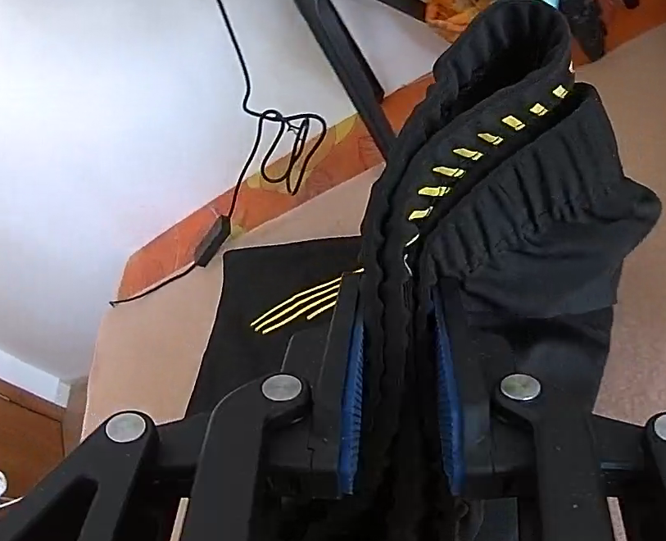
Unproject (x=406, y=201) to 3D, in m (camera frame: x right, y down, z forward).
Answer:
(0.015, -0.014, 0.105)

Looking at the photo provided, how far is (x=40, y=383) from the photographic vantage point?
162.7 centimetres

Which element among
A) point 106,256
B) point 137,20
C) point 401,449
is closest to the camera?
point 401,449

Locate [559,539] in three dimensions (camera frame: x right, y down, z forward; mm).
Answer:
(26, 34, 51)

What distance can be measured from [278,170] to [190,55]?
0.495ft

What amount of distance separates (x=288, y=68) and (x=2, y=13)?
301 mm

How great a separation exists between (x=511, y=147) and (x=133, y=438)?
0.098m

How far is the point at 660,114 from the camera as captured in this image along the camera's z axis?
23.6 cm

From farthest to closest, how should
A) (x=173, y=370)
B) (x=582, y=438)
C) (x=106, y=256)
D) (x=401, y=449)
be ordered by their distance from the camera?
(x=106, y=256) → (x=173, y=370) → (x=401, y=449) → (x=582, y=438)

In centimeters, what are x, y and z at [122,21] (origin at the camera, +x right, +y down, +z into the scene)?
(-19.3, -20.7, 38.1)

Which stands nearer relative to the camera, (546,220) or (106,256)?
(546,220)

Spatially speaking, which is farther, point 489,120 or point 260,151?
point 260,151

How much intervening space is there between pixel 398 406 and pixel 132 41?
0.425 metres

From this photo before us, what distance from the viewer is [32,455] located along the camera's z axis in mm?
1439

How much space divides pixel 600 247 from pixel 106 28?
0.440 meters

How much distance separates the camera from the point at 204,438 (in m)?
0.073

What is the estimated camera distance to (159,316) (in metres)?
0.567

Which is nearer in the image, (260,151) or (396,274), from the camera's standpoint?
(396,274)

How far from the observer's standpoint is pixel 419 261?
110 millimetres

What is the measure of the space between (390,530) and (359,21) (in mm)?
370

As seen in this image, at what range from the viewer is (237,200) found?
0.550m

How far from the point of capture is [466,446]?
0.071 metres

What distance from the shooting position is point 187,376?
469 millimetres
